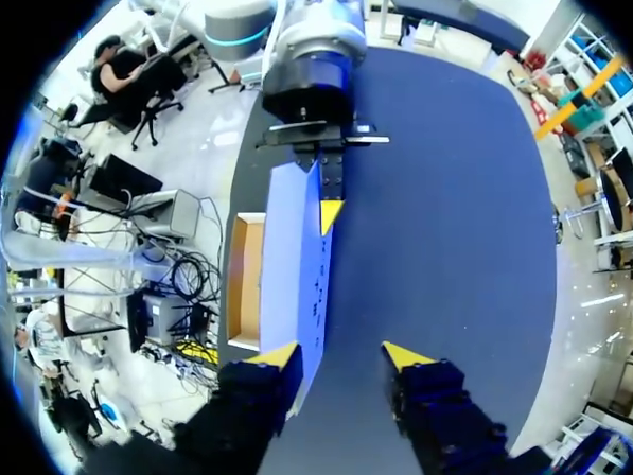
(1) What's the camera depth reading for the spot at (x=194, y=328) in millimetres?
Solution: 998 mm.
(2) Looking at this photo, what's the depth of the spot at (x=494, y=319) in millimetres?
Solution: 278 mm.
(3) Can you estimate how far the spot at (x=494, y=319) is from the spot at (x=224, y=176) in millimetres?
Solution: 1427 mm.
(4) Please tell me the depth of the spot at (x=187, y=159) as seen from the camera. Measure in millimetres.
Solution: 1357 mm.
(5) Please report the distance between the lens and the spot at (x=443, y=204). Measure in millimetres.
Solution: 329 mm.
